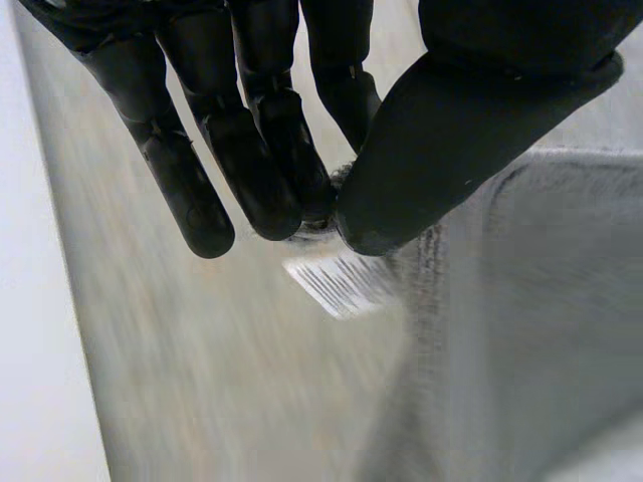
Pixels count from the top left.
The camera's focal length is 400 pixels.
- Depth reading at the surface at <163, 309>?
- around 513 millimetres
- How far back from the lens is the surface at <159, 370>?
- around 503 millimetres
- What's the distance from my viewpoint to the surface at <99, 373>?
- around 496 millimetres
